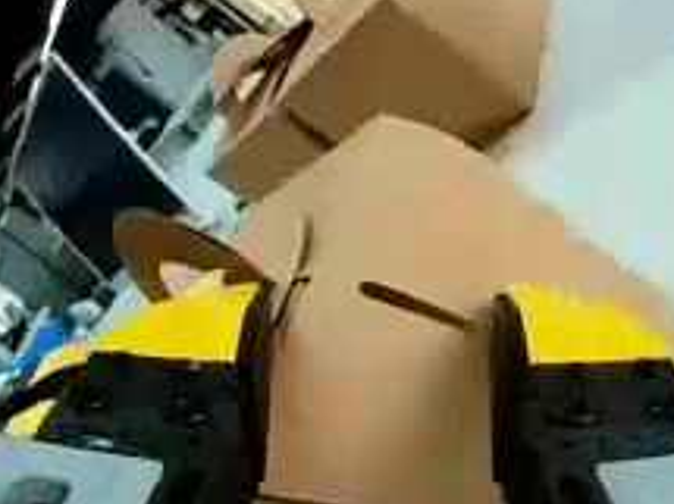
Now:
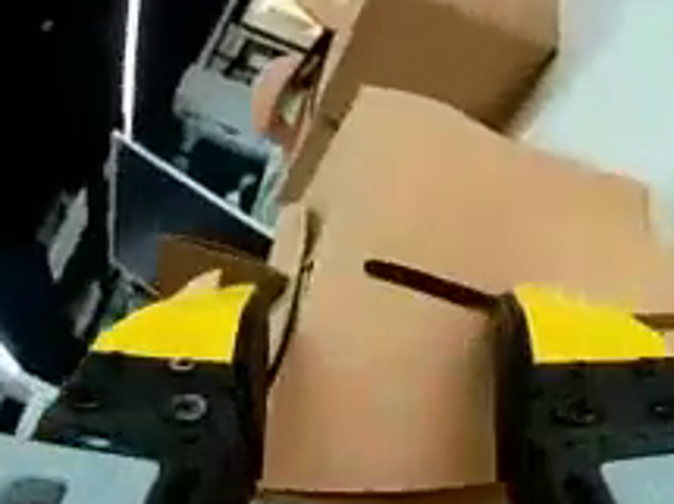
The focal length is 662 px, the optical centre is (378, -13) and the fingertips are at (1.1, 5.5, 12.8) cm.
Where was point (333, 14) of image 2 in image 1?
[319, 8]
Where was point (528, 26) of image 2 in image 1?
[512, 79]
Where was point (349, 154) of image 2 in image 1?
[354, 176]
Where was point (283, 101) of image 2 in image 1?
[240, 77]
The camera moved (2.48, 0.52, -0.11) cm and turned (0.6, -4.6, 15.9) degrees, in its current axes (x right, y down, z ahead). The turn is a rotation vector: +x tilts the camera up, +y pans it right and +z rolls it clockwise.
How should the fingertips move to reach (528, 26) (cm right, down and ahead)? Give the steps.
Same point in image 1: (512, 79)
Lens distortion: small
Without the rotation = (512, 79) rotated by (-0.6, 4.6, -15.9) degrees = (590, 39)
Parallax in x = 590 - 528 = 62 px
Pixels from centre = 590 - 378 = 212 px
Depth = (focal length · move right - pixels from centre · move ahead) / parallax = (662 · 2.48 - 212 · (-0.11)) / 62 = (1641.76 - (-23.32)) / 62 = 1665.08 / 62 = 26.9 cm
Right of the camera = (x - centre x) · depth / focal length = (528 - 378) · 26.9 / 662 = 6.1 cm
Down from the camera = (y - centre y) · depth / focal length = (26 - (-13)) · 26.9 / 662 = 1.6 cm
From the fingertips = (right, down, depth) - fingertips = (6.1, 1.6, 26.9) - (1.1, 5.5, 12.8) = (5.0, -3.9, 14.1) cm
Between the fingers? no
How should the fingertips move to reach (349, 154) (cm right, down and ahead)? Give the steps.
Same point in image 1: (354, 176)
Lens distortion: small
Without the rotation = (354, 176) rotated by (-0.6, 4.6, -15.9) degrees = (461, 176)
Parallax in x = 461 - 349 = 112 px
Pixels from centre = 461 - 378 = 83 px
Depth = (focal length · move right - pixels from centre · move ahead) / parallax = (662 · 2.48 - 83 · (-0.11)) / 112 = (1641.76 - (-9.13)) / 112 = 1650.89 / 112 = 14.7 cm
Right of the camera = (x - centre x) · depth / focal length = (349 - 378) · 14.7 / 662 = -0.6 cm
Down from the camera = (y - centre y) · depth / focal length = (154 - (-13)) · 14.7 / 662 = 3.7 cm
From the fingertips = (right, down, depth) - fingertips = (-0.6, 3.7, 14.7) - (1.1, 5.5, 12.8) = (-1.7, -1.8, 1.9) cm
Between the fingers? no
